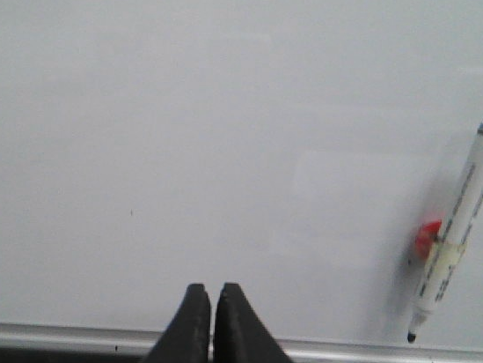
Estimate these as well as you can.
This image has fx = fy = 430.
How far past the fingertips, in the pointing direction, is the marker at (x=448, y=248), in m?
=> Along the tool axis, the marker at (x=448, y=248) sits beyond the tool tip by 0.121 metres.
The marker at (x=448, y=248) sideways from the fingers: how far, in m?
=> To line the gripper up with the marker at (x=448, y=248), it needs to move 0.134 metres to the right.
